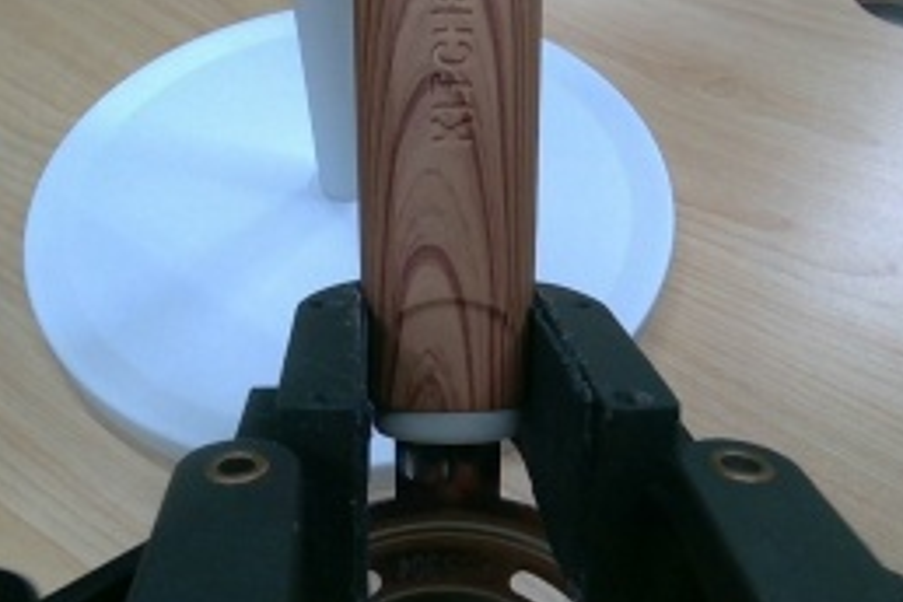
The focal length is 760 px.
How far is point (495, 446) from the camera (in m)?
0.100
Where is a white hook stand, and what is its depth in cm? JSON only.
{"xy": [187, 236], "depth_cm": 23.9}
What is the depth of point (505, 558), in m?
0.090
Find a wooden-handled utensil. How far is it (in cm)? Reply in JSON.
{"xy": [449, 131], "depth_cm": 9.4}
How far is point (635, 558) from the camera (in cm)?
7.9
